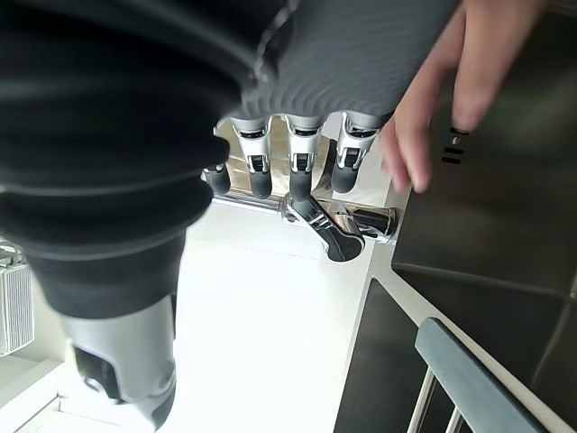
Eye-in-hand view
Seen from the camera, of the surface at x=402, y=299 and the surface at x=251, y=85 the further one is the surface at x=402, y=299.
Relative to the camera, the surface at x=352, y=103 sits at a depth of 8.7 cm.
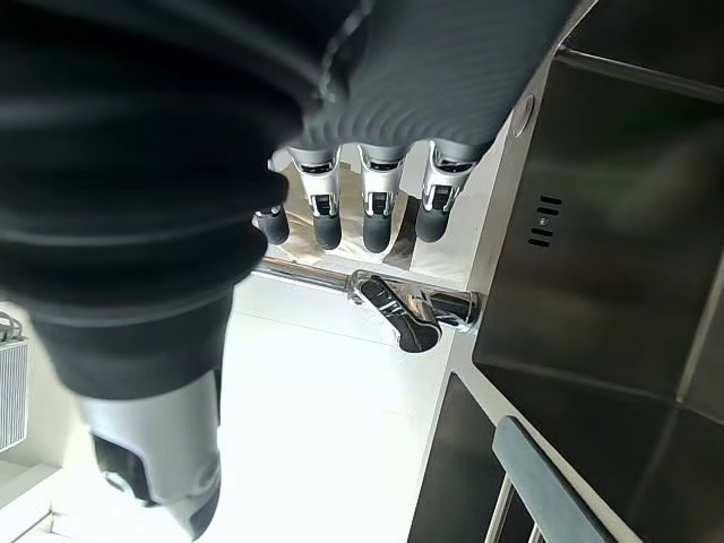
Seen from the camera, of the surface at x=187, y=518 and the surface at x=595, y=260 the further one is the surface at x=595, y=260.
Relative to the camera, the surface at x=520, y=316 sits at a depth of 35.6 cm.
